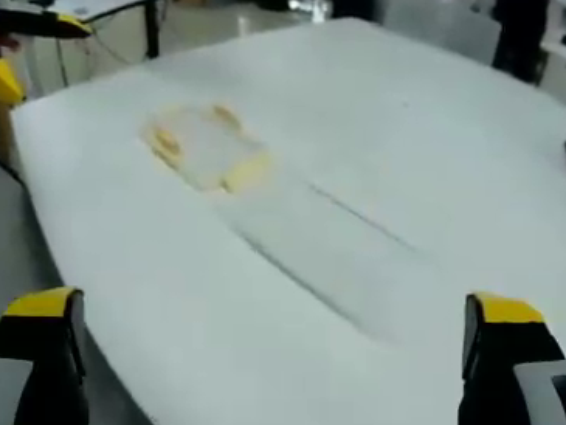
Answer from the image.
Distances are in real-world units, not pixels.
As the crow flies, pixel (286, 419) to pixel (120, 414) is 12.1 centimeters.
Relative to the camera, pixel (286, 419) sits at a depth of 20.2 centimeters.
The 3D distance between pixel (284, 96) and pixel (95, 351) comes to 46.9 centimeters.
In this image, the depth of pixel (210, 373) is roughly 22.2 centimeters.
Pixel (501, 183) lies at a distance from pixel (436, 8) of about 93.3 centimeters.
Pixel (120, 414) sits 19.1 centimeters from the camera.
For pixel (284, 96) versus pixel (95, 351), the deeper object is pixel (284, 96).
